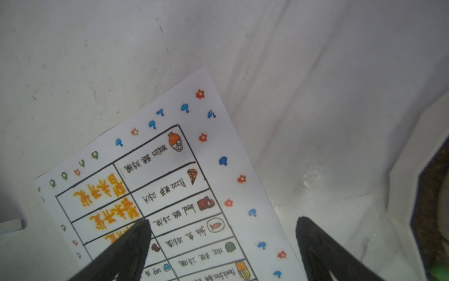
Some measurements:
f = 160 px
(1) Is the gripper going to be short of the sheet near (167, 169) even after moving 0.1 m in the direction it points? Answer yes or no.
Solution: No
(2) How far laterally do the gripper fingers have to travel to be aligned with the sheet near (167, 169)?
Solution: Approximately 4.7 cm to the left.
